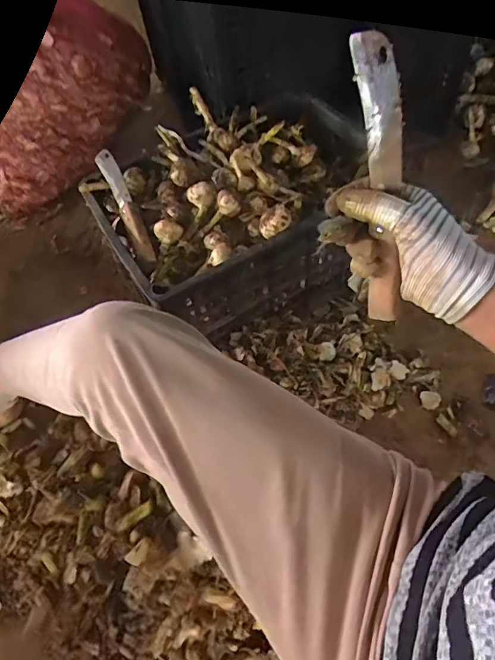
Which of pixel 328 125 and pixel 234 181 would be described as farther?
pixel 328 125

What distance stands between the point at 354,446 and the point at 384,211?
209 mm

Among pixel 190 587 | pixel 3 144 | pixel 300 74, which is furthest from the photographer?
pixel 3 144

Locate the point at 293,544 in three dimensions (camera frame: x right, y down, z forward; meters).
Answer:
(0.036, 0.169, 0.360)

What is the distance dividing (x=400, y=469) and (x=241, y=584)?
0.17 m

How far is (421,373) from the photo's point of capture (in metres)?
0.77

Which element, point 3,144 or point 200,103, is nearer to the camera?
point 200,103

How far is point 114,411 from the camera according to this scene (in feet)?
1.38

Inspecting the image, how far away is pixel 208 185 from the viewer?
66.5cm

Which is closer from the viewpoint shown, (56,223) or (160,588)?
(160,588)

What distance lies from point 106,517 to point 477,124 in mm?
1100

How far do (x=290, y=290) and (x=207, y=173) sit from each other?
0.23m

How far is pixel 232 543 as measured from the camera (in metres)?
0.38

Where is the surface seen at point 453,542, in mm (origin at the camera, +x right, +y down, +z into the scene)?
(143, 148, 318)

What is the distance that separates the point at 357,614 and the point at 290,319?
0.50m

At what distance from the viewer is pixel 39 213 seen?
1.03 meters

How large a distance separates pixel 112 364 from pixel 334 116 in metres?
0.54

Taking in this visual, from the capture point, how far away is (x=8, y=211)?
1028mm

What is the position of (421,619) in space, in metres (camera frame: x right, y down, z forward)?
(0.107, 0.178, 0.281)

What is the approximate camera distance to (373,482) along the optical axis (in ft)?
1.29

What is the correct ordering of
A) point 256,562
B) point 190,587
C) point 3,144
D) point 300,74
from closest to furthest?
point 256,562, point 190,587, point 300,74, point 3,144

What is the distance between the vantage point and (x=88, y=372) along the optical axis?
1.392 feet

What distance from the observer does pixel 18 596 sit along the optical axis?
635mm
